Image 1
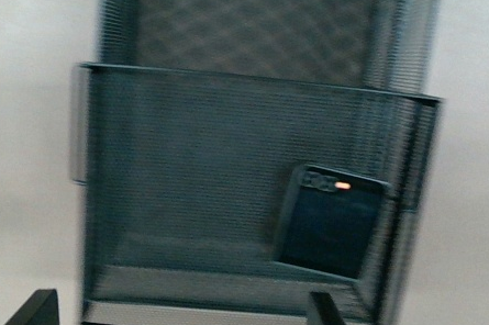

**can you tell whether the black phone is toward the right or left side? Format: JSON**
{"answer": "right"}

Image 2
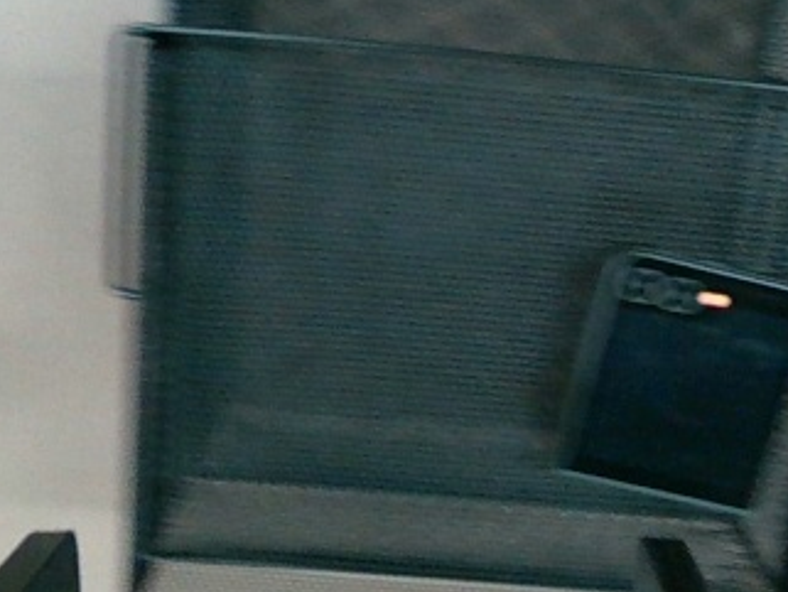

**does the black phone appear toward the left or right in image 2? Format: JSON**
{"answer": "right"}

